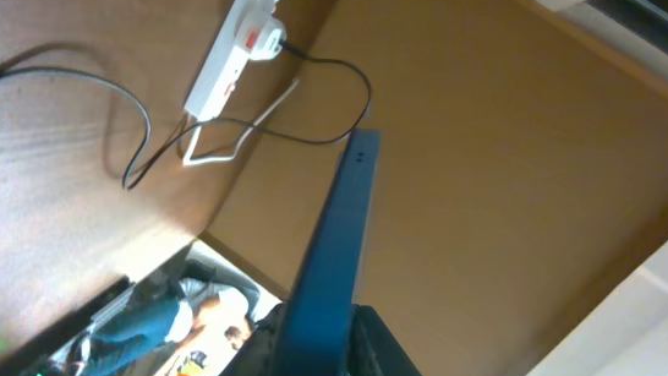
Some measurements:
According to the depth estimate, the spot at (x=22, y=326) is 448 mm from the camera.
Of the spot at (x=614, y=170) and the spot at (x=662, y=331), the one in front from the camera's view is the spot at (x=614, y=170).
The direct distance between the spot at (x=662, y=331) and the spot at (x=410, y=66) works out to 2640 mm.
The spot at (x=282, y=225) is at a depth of 942 mm.
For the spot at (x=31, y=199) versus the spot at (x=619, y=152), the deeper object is the spot at (x=619, y=152).
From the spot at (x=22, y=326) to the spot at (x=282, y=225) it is 550 mm.
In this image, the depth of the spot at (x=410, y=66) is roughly 782 mm.
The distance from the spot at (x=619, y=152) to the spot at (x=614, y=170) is 35 mm.
